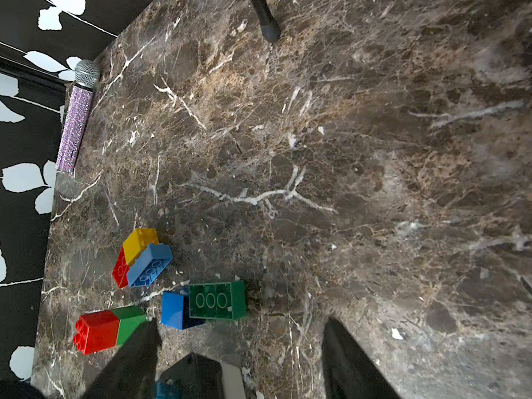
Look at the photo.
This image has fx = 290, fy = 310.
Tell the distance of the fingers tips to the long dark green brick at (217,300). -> Around 206 mm, I'd say.
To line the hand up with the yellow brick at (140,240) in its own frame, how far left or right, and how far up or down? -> The in-plane displacement from the gripper axis to the yellow brick at (140,240) amounts to 127 mm left and 163 mm down.
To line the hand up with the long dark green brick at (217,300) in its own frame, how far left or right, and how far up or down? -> The gripper should go 18 mm left and 149 mm down.
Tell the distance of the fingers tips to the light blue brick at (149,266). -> Around 306 mm, I'd say.
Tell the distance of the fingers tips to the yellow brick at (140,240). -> Around 317 mm, I'd say.
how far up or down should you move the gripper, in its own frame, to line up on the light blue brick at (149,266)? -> For the arm to point straight at the light blue brick at (149,266), its up/down shift in the end effector's frame is 183 mm down.
